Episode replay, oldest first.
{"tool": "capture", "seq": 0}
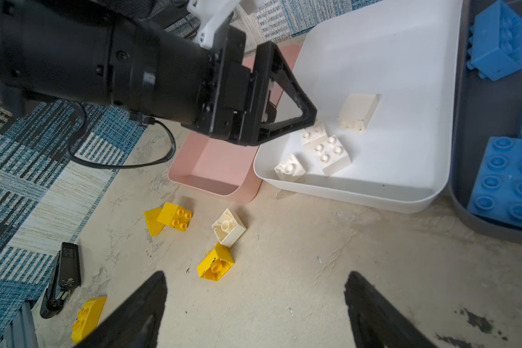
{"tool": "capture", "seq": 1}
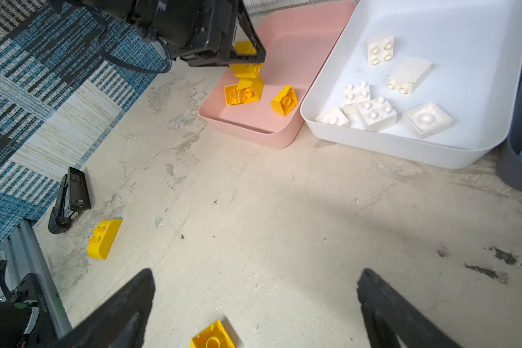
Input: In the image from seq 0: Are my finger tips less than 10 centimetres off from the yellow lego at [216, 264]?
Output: No.
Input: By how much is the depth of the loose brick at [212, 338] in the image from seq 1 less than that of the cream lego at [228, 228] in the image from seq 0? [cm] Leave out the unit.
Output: 6.0
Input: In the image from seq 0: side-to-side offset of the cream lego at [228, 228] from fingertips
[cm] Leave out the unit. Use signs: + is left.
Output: 3.3
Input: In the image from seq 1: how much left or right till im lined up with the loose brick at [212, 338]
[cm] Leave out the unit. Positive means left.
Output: 4.1
